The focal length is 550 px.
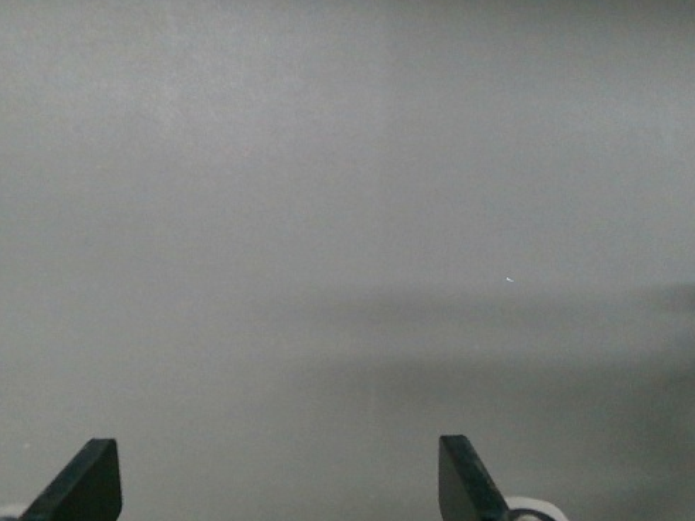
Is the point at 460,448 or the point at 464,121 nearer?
the point at 460,448

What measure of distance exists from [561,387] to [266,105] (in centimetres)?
42.9

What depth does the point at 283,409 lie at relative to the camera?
0.588 m

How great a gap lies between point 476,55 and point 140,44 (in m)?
0.324

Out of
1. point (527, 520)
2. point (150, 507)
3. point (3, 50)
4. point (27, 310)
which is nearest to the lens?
point (527, 520)

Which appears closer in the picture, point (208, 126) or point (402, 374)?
point (208, 126)

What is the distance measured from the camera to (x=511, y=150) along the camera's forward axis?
1.828ft

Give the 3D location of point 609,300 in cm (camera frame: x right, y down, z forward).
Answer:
(27.5, 4.3, 59.1)

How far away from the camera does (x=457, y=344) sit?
1.930 feet

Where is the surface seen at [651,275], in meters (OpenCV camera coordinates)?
(0.317, 0.016, 0.589)

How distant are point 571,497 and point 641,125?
40.9 cm

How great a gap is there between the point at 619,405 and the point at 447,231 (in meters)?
0.274

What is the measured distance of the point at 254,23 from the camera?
52.1cm

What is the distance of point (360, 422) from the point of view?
59.6 cm

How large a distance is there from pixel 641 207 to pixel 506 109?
0.573 feet

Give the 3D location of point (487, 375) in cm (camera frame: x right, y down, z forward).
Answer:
(15.0, 12.4, 59.6)

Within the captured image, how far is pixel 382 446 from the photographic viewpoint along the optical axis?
60.3 centimetres

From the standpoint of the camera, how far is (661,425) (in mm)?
619

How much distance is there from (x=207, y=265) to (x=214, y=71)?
0.192m

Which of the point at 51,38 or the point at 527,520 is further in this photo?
the point at 51,38

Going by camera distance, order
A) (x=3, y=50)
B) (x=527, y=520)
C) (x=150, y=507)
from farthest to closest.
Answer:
(x=150, y=507), (x=3, y=50), (x=527, y=520)

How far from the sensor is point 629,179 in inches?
22.43

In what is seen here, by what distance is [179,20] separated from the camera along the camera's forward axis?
0.516 metres
